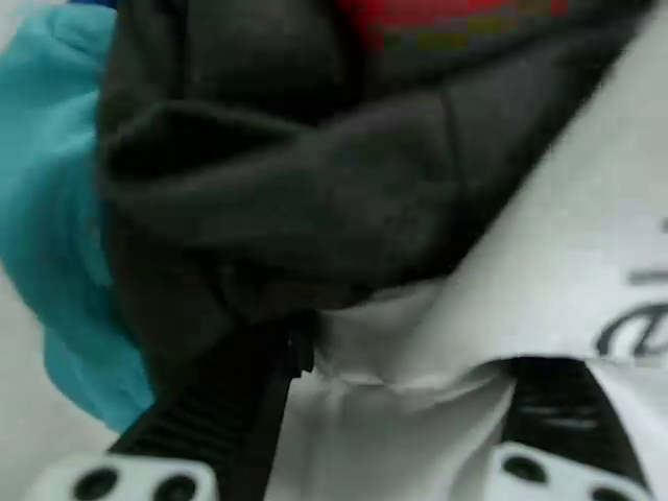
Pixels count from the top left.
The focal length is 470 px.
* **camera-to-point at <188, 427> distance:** 9cm.
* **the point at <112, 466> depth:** 7cm.
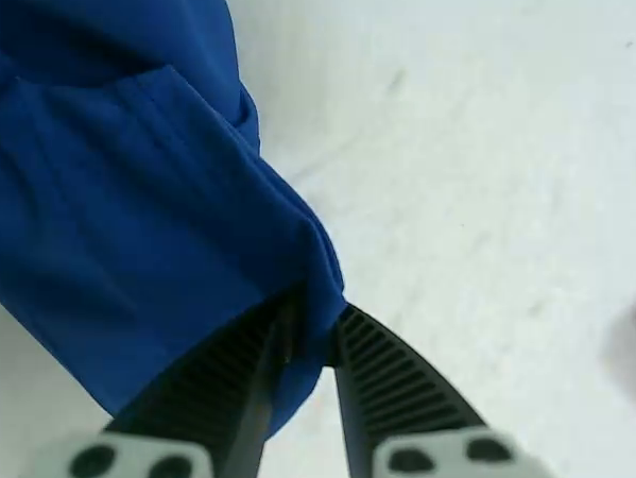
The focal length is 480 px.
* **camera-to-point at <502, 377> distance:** 21cm.
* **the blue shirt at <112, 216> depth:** 17cm.
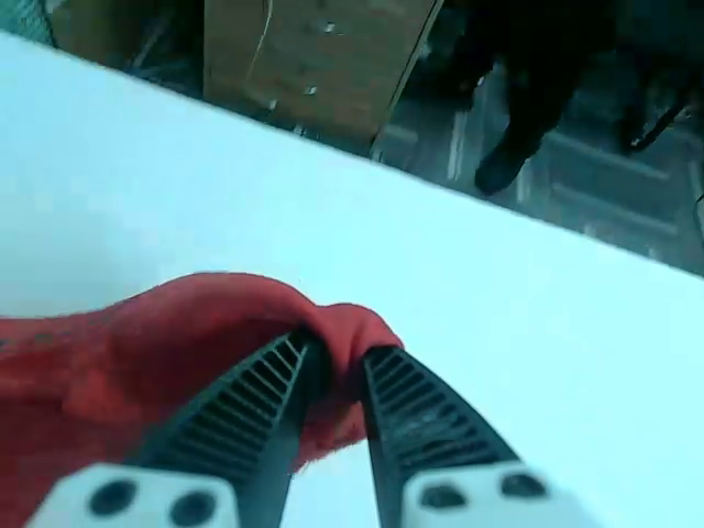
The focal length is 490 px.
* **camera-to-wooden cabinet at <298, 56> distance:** 130cm.
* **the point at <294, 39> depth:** 126cm.
